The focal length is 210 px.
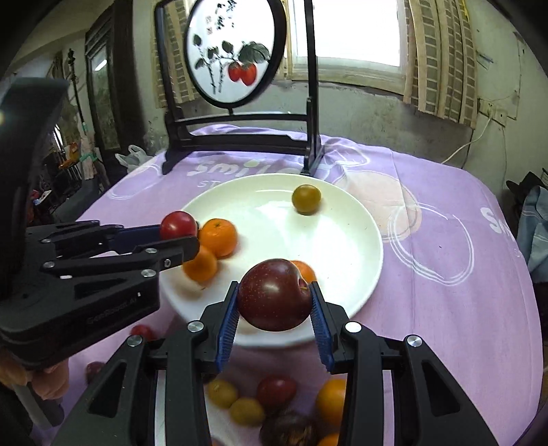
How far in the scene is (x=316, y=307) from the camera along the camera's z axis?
0.310ft

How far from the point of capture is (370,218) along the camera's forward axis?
239 mm

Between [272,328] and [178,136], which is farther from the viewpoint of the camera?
[178,136]

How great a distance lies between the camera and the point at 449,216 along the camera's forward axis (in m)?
0.255

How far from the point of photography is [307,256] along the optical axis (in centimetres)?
23.8

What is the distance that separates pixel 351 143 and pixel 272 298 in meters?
0.472

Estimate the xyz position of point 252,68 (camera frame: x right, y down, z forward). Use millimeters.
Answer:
(-38, -279, 275)

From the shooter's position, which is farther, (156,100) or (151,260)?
(156,100)

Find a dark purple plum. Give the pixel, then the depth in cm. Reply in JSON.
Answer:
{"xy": [274, 295], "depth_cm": 9.5}

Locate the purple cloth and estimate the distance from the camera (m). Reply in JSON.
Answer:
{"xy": [445, 292], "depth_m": 0.178}

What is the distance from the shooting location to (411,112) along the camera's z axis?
2.228ft

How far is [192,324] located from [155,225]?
0.107 metres

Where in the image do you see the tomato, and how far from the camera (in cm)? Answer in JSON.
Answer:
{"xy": [178, 225], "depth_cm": 14.7}

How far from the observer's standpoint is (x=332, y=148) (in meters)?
0.448

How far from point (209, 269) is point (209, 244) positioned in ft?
0.099

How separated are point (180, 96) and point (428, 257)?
1250 millimetres

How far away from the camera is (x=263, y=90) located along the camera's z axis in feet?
0.972

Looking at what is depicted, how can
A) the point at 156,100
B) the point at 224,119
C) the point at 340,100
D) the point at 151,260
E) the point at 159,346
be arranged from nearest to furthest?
the point at 159,346
the point at 151,260
the point at 224,119
the point at 340,100
the point at 156,100

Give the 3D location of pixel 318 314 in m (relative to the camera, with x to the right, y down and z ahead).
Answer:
(0.020, 0.037, 0.091)

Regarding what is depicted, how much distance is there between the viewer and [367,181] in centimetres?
33.3
